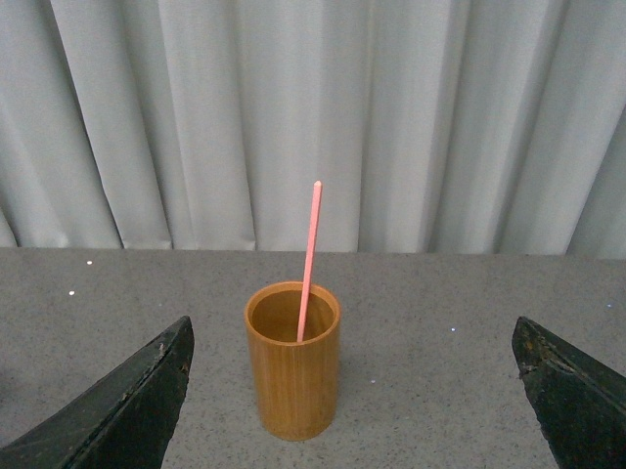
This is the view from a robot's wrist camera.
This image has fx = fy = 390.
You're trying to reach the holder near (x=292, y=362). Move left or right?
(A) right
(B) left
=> B
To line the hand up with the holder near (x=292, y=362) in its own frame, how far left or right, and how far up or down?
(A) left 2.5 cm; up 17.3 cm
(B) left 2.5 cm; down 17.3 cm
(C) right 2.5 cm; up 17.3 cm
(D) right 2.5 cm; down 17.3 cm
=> B
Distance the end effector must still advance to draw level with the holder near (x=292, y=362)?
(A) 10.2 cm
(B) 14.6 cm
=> B
